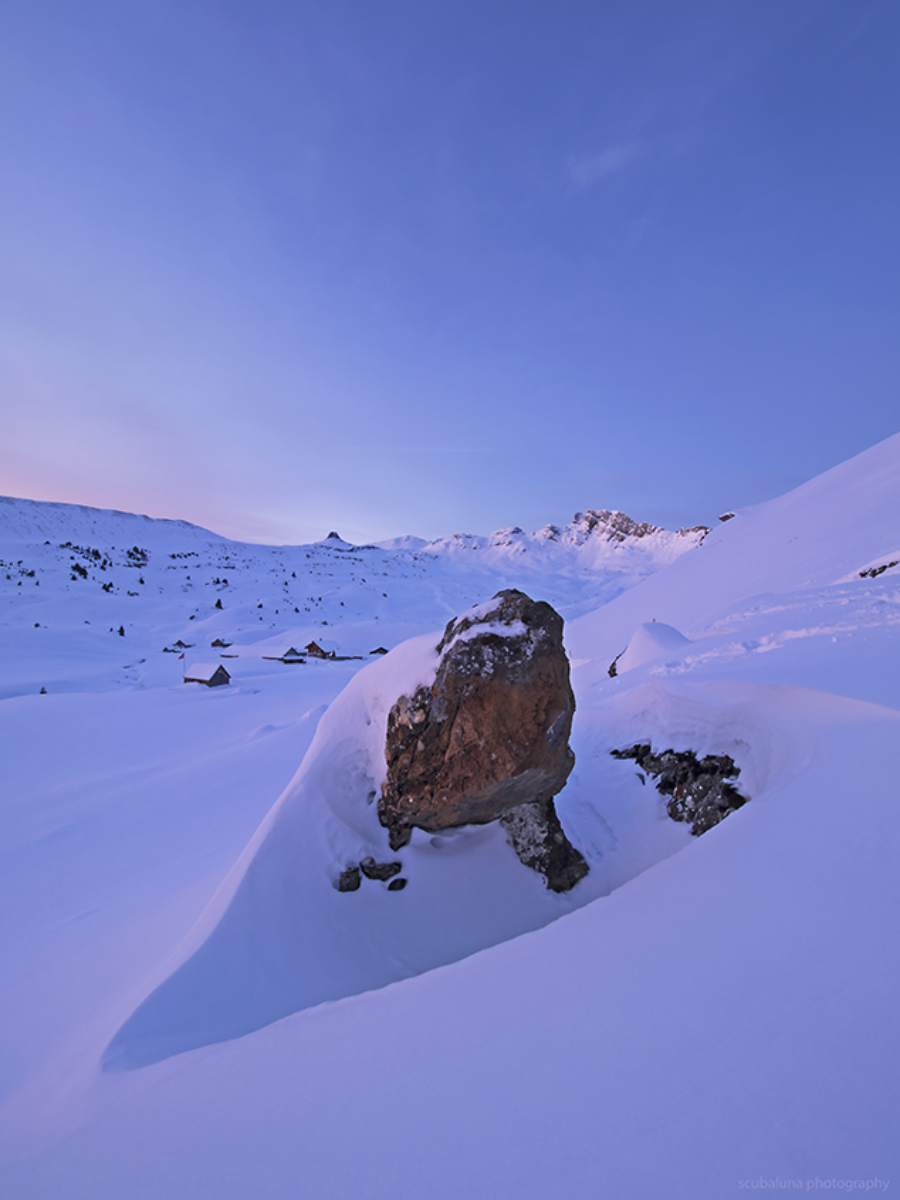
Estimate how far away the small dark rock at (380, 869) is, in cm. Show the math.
Edge pixels: (359, 864), (400, 871)
Physical span: about 31.9 cm
Span in pixels = sqrt((400 - 359)^2 + (871 - 864)^2) = 42 px
Focal length: about 470 px
Distance from the camera = focal length * physical span / span in pixels = 470 * 31.9 / 42 = 357.0 cm
